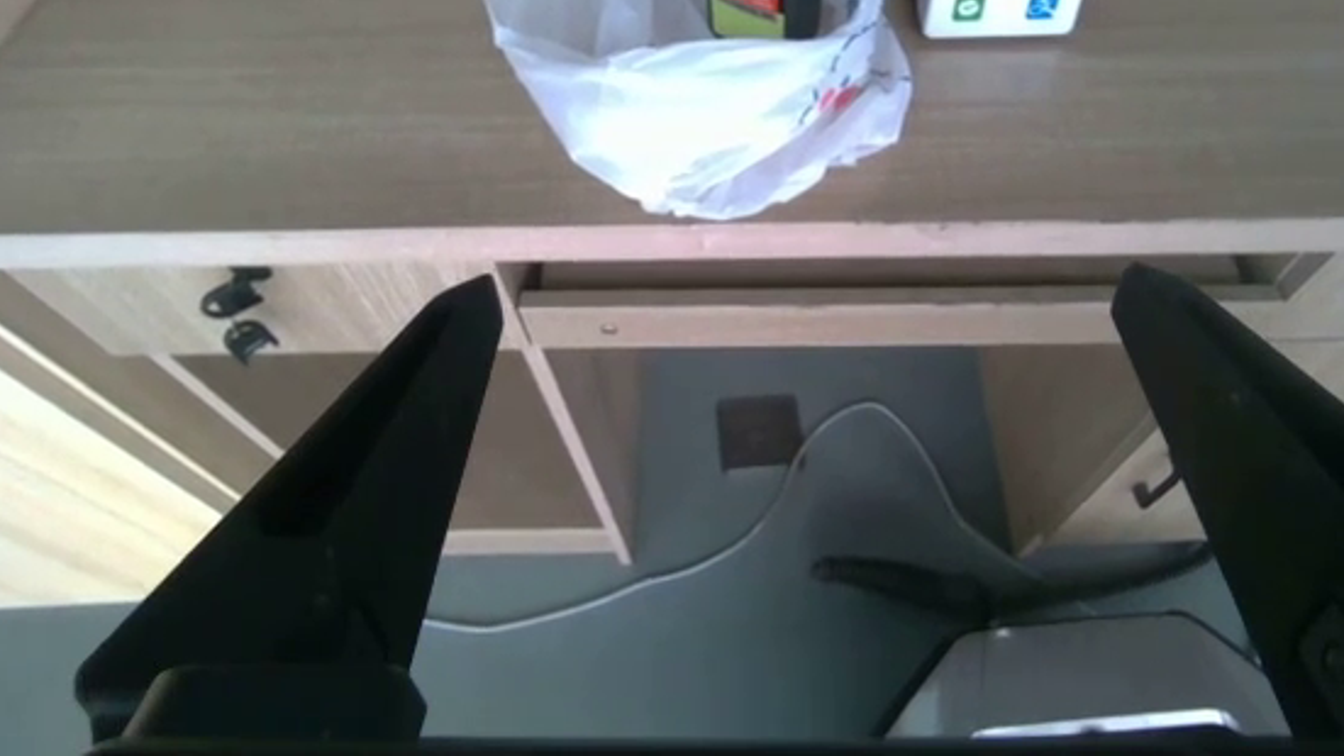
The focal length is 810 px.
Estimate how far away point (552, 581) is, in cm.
101.5
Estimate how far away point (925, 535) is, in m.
1.026
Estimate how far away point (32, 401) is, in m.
0.544
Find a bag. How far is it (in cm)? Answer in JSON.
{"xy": [711, 123], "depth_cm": 37.0}
